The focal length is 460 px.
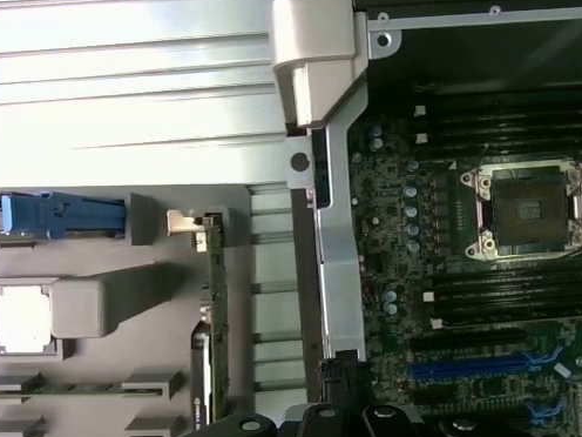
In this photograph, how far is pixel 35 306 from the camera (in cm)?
36.0

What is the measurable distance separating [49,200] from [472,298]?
288mm

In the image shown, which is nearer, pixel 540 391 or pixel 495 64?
pixel 495 64

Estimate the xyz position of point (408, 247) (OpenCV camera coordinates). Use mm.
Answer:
(89, 22, 341)

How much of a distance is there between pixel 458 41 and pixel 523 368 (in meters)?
0.251

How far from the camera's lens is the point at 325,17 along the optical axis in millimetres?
203

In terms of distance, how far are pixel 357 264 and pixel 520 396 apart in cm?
23.6

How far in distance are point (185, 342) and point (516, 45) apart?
0.306 m

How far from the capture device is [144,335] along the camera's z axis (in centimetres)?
36.9

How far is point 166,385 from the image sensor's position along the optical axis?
344 millimetres

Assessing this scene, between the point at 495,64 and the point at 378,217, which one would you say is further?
the point at 378,217

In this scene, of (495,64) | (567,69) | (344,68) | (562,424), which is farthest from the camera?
(562,424)

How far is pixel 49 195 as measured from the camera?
24.6 cm

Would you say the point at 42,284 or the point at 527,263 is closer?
the point at 527,263

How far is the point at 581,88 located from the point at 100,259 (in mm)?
393

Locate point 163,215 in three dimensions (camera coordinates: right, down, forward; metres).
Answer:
(-0.100, -0.002, 0.371)

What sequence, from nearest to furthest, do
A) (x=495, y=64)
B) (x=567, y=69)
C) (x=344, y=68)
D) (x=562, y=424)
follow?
(x=344, y=68), (x=495, y=64), (x=567, y=69), (x=562, y=424)

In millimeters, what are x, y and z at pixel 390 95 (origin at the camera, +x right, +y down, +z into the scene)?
(73, -90, 340)

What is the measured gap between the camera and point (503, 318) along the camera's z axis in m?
0.338

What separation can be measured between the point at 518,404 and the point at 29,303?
1.260 ft

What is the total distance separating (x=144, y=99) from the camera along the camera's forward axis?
14.98 inches

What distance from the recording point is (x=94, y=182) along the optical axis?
381 mm

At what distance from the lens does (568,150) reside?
13.41 inches
